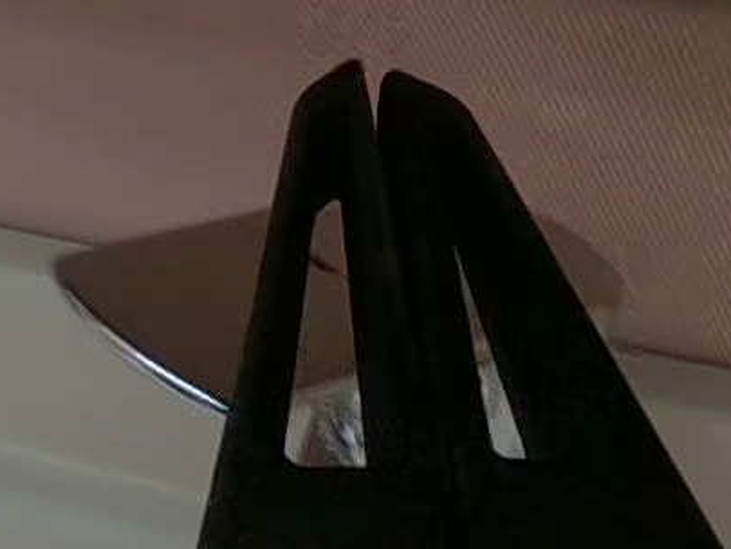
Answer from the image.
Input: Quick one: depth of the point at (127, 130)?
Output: 26 cm
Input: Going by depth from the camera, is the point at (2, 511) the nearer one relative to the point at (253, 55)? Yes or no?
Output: No
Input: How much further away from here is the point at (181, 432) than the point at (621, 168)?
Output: 7 cm
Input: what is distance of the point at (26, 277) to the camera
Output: 28 cm
